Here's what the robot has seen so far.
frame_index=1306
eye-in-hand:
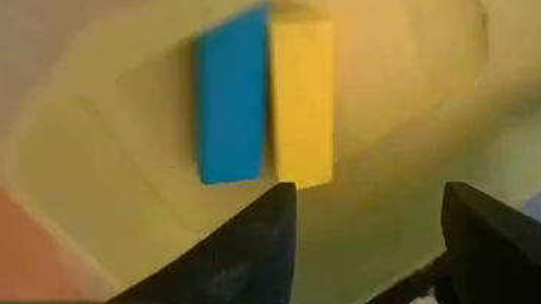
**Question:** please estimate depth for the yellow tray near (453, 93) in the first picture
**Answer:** 23 centimeters

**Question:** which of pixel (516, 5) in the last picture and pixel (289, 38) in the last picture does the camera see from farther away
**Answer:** Pixel (516, 5) in the last picture

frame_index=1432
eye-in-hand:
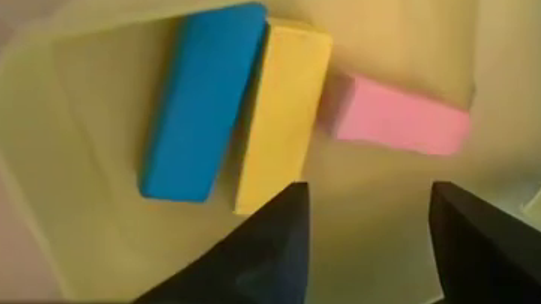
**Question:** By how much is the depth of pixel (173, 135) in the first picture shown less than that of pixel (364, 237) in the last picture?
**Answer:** 4 centimeters

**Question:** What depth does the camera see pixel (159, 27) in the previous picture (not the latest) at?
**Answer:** 18 centimeters

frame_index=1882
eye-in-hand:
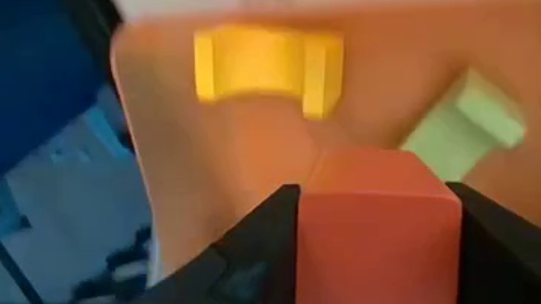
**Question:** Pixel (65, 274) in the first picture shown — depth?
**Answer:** 22 centimeters

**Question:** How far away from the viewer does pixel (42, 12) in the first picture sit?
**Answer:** 17 centimeters

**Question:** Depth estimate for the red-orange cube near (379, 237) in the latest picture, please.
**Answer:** 9 centimeters

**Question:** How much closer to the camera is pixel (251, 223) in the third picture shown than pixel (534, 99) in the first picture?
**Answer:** 13 centimeters

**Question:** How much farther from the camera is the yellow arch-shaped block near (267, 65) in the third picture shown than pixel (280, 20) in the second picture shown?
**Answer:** 6 centimeters

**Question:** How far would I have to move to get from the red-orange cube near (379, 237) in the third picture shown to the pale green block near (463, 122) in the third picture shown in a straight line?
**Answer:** 13 centimeters

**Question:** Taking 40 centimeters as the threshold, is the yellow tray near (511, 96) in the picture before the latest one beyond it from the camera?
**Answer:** No

